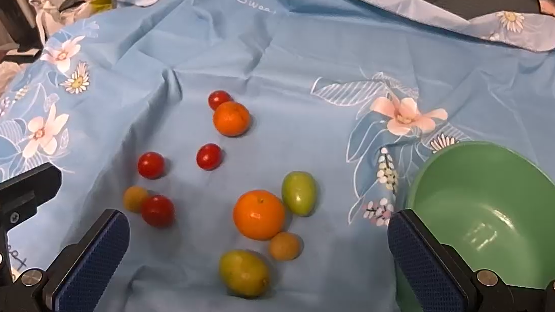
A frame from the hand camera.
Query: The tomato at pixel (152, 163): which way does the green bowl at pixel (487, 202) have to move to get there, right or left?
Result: left
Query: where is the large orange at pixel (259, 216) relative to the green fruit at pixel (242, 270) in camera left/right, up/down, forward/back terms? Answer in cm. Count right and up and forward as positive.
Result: (+1.3, +3.5, +3.4)
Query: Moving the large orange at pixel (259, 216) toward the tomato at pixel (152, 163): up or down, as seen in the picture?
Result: up
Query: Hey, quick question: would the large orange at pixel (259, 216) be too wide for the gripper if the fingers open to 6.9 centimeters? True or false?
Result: False.
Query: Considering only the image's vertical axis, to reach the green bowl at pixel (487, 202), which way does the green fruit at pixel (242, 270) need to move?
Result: up
